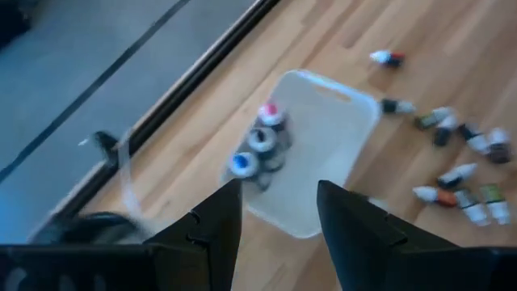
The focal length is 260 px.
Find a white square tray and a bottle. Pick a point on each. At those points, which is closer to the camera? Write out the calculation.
White square tray: at (333, 111), depth ≈ 39.8 cm
Bottle: at (449, 180), depth ≈ 33.9 cm
Compare the depths: 33.9 < 39.8
Answer: bottle
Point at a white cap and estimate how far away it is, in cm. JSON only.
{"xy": [426, 192], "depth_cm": 34.2}
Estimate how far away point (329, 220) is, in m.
0.093
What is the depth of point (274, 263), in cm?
35.7
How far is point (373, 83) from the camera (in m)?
0.428
